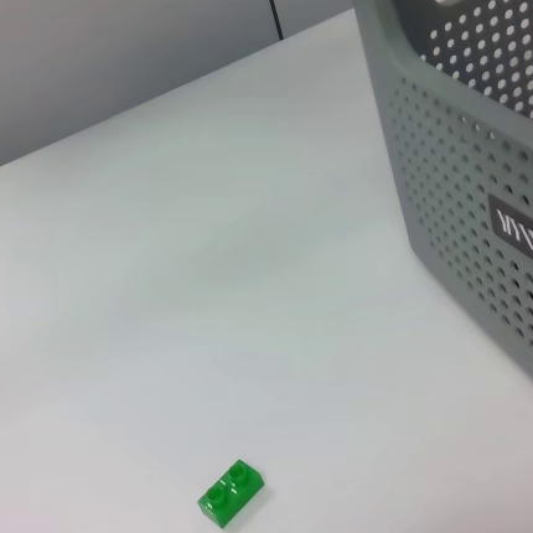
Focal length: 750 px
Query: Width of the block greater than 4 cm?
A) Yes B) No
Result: B
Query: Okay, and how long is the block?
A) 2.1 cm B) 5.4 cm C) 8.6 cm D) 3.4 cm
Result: D
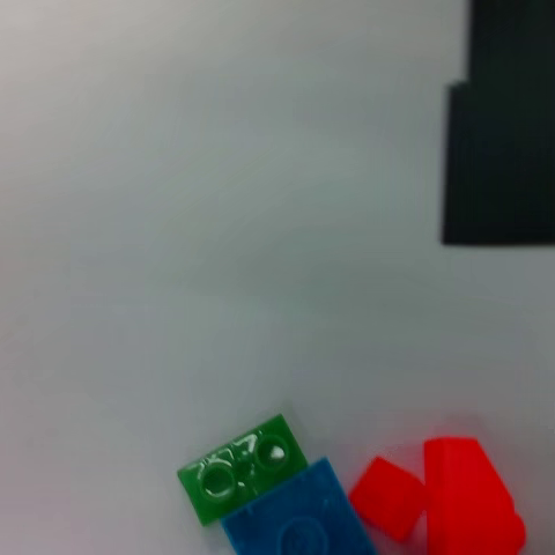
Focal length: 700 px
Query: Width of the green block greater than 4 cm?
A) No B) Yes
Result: A
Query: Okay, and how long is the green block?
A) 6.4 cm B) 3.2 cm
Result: B
